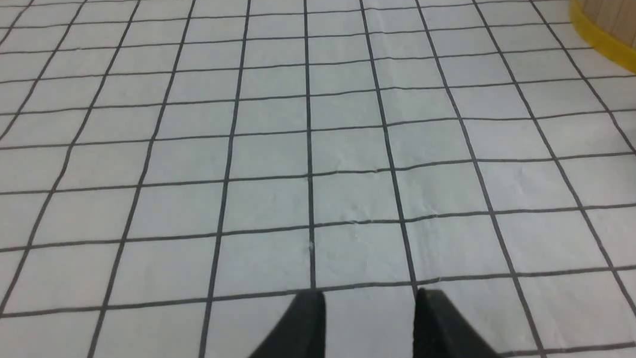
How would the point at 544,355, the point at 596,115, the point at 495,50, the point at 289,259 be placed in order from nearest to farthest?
the point at 544,355, the point at 289,259, the point at 596,115, the point at 495,50

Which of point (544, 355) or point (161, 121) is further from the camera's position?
point (161, 121)

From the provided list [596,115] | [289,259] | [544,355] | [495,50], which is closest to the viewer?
[544,355]

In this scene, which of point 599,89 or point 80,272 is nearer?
point 80,272

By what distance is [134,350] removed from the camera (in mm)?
257

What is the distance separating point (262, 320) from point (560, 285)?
15.0 centimetres

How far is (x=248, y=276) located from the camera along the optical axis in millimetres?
284

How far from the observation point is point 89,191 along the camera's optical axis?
13.34 inches

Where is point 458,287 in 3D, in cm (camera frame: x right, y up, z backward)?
(7.1, -5.5, -27.1)

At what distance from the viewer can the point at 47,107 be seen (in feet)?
1.336

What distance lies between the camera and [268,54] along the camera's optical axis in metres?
0.447

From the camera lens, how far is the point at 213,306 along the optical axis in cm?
27.2

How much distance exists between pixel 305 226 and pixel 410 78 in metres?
0.166

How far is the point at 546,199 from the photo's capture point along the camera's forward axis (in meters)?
0.312

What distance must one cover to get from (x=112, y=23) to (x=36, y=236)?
0.833ft

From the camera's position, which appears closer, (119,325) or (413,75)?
(119,325)

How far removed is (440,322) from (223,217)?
0.231m

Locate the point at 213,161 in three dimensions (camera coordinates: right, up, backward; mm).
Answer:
(-67, 11, -352)

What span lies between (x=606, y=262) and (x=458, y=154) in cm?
10.9

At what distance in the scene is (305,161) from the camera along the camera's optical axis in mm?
348

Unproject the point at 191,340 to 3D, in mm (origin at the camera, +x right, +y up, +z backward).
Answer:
(-59, -76, -259)

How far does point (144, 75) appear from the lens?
43.2 cm

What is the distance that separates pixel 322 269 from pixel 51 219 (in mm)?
162
